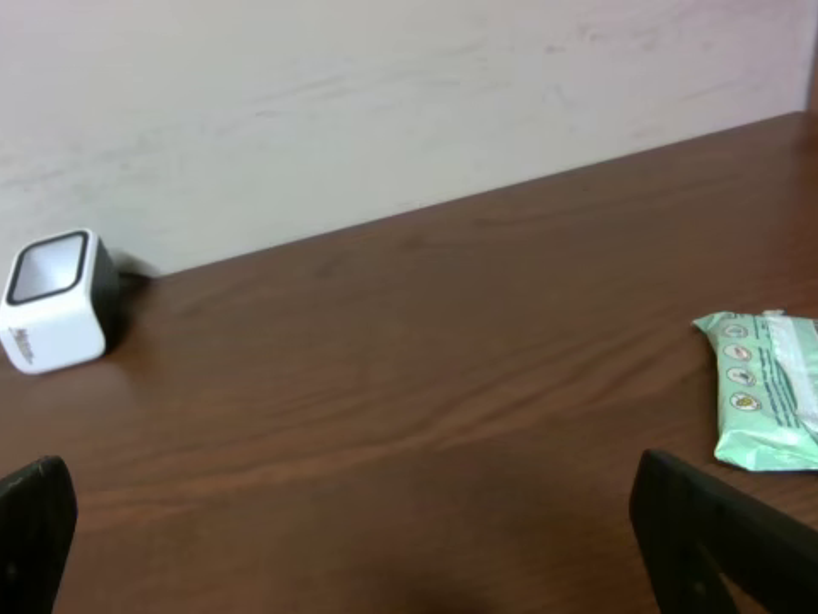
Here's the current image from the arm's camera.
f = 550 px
the green packet left/right from fingers:
Right 23 centimeters.
the green packet distance along gripper axis:
16 centimeters.
